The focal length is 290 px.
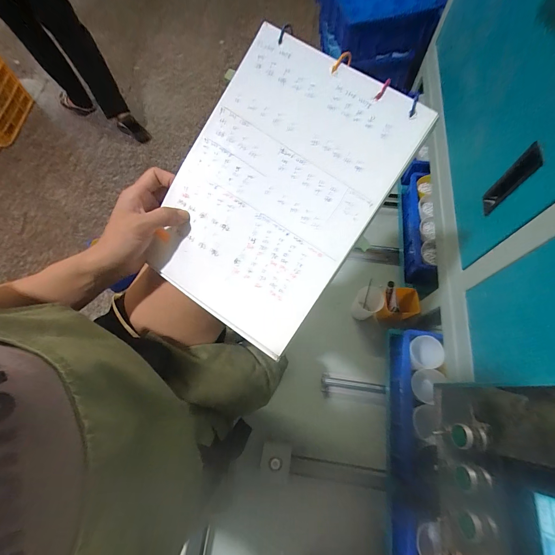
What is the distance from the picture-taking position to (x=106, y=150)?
1636 millimetres

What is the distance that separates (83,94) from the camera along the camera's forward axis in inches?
59.10

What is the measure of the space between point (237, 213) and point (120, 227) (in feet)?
0.391

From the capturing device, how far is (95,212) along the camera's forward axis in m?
1.465

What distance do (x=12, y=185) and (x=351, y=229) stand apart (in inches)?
74.21

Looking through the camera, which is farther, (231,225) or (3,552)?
(231,225)

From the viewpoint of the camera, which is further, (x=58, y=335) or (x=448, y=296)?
(x=448, y=296)

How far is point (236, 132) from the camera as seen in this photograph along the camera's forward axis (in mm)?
311

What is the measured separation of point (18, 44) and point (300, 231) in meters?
2.184

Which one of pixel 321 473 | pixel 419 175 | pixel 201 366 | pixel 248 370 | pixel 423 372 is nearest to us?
pixel 201 366

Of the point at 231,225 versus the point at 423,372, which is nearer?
the point at 231,225

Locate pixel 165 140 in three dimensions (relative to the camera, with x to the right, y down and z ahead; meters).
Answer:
(-0.619, -0.759, 1.623)

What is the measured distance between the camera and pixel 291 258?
315 millimetres

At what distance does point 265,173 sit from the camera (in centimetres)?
31.4

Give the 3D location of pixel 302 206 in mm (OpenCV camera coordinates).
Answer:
(26, -76, 312)

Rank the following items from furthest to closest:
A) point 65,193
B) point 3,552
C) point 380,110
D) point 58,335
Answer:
1. point 65,193
2. point 380,110
3. point 58,335
4. point 3,552

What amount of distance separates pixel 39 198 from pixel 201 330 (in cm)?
164.1

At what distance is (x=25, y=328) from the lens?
0.748 ft

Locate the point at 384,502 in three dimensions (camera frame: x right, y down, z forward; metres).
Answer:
(0.208, 0.438, 0.570)

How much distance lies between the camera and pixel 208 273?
0.328 metres

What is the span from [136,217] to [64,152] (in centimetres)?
172.6

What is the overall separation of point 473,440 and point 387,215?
2.149ft

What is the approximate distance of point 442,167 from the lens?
2.256 feet
